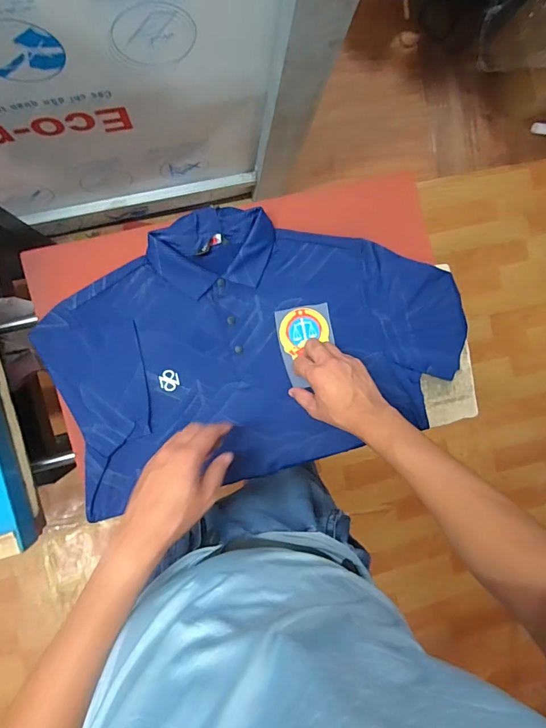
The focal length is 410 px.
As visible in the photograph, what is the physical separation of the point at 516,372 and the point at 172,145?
4.440ft

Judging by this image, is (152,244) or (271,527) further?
(152,244)

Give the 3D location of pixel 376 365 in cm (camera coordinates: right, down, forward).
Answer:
(16.0, 0.3, 63.6)

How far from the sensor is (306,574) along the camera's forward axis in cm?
37.8

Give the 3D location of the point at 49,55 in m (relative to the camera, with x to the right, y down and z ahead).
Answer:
(-0.352, -0.485, 0.644)

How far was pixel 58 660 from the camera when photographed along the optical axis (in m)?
0.342

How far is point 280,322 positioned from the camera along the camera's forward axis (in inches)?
24.26

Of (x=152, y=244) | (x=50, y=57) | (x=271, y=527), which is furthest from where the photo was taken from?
(x=50, y=57)

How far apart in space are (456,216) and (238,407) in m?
1.304

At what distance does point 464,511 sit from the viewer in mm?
414

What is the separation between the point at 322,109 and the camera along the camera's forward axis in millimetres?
1410

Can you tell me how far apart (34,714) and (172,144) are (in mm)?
1053

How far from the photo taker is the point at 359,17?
4.670ft

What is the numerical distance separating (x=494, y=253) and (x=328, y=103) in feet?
2.651

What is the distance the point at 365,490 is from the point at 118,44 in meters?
1.358

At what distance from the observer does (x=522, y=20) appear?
4.192ft

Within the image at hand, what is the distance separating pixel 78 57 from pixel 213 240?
0.387 metres

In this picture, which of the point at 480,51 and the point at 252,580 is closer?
the point at 252,580

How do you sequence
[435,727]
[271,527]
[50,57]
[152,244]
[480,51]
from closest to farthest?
[435,727] → [271,527] → [152,244] → [50,57] → [480,51]

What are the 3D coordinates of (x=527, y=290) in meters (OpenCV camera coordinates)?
(0.947, -0.274, 1.526)

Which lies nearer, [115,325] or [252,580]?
[252,580]

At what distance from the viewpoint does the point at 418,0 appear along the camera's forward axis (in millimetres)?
1376

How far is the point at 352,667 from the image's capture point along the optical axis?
25.0cm
